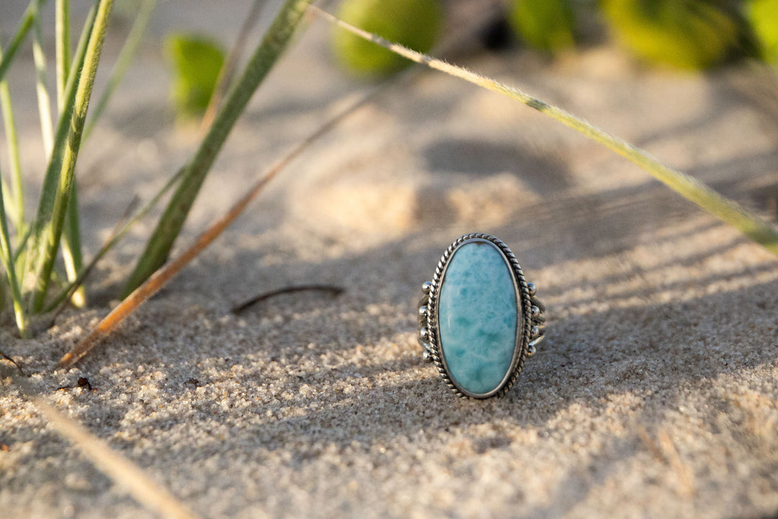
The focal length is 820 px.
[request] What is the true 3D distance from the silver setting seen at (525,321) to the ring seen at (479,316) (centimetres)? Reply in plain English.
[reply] The distance of the silver setting seen at (525,321) from the ring seen at (479,316) is about 0.8 cm.
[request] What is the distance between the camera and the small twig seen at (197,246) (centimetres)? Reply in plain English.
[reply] The small twig seen at (197,246) appears at a camera distance of 15.1 cm.
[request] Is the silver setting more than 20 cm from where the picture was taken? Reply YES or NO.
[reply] NO
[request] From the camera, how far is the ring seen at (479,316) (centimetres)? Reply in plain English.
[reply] From the viewpoint of this photo, the ring seen at (479,316) is 13.8 cm away.
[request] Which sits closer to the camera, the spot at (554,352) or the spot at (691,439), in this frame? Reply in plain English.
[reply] Comparing the spot at (554,352) and the spot at (691,439), the smaller distance from the camera belongs to the spot at (691,439).
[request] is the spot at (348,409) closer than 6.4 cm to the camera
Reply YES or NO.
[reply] NO
